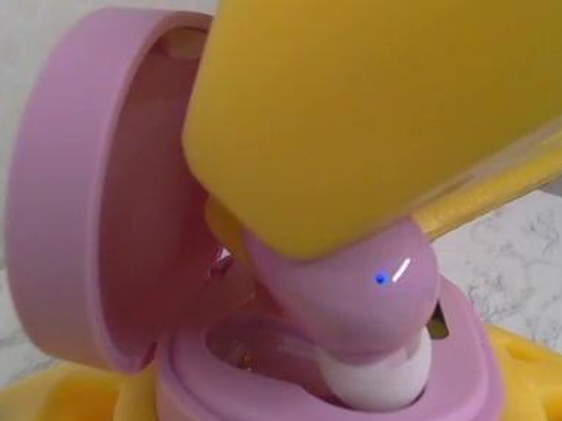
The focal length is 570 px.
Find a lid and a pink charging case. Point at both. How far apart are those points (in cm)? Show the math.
Lid: at (111, 243), depth: about 6.6 cm
Pink charging case: at (119, 285), depth: about 6.8 cm
Offset across the image: about 0.5 cm
Depth offset = 6.8 - 6.6 = 0.2 cm
Total distance = sqrt(offset across the image^2 + depth offset^2) = sqrt(0.5^2 + 0.2^2) = 0.5 cm
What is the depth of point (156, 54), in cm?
6.8
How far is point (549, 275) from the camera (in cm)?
55.7
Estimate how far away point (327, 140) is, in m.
0.041
